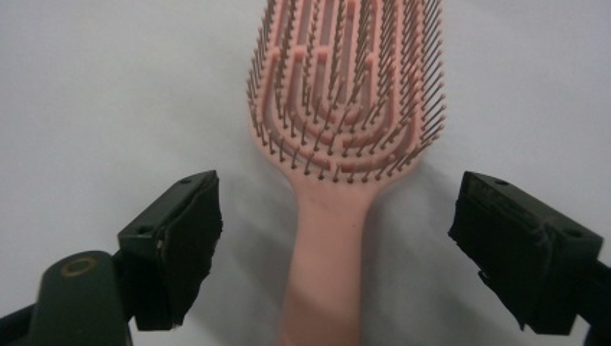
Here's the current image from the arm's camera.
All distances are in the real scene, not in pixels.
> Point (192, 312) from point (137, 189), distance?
about 5.0 centimetres
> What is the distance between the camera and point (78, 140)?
about 12.5 centimetres
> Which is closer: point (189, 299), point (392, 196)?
point (189, 299)
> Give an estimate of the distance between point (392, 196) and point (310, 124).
about 4.3 centimetres
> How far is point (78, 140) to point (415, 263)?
about 14.0 centimetres
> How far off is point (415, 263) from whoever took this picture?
about 11.5 centimetres
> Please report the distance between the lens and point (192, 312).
about 10.8 centimetres
